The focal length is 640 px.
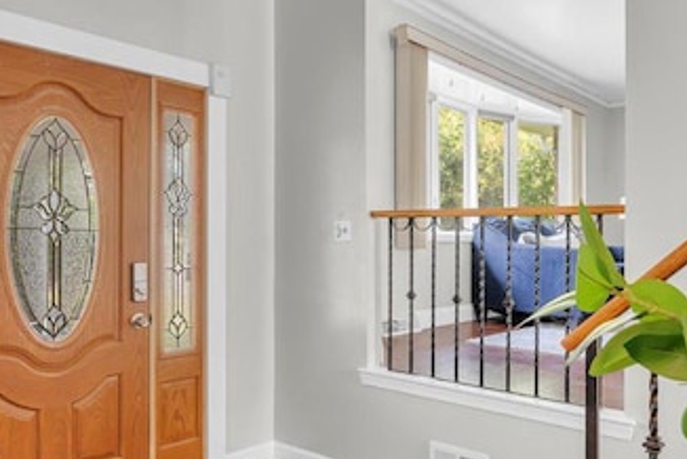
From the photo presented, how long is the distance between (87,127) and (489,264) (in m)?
3.84

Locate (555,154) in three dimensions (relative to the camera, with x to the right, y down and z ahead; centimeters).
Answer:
(245, -85, 769)

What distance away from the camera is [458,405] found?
285 centimetres

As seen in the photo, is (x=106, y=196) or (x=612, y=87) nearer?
(x=106, y=196)

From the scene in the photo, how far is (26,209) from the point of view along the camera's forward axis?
258cm

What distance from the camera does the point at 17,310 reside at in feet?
8.32

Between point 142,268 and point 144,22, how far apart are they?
1.16 meters

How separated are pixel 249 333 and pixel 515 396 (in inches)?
57.0

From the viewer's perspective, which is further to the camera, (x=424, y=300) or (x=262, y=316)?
(x=424, y=300)

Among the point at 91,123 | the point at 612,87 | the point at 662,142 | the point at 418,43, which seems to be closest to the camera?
the point at 662,142

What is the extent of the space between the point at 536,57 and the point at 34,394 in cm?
554

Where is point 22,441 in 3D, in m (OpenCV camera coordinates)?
(-1.33, 0.88, 2.52)

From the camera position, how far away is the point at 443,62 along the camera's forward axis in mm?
5306

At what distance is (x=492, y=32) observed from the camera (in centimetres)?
570

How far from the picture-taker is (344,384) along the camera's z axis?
128 inches

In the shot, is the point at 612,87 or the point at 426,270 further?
the point at 612,87

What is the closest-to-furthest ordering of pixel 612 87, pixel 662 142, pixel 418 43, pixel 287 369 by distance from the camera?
pixel 662 142
pixel 287 369
pixel 418 43
pixel 612 87

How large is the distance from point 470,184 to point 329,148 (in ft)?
10.1

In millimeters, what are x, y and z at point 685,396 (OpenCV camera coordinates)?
(1190, 591, 2286)

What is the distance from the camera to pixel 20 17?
2564 millimetres

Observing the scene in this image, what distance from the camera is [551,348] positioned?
476 cm

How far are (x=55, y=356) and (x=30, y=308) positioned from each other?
0.77 ft

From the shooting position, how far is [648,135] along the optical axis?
2.39 metres
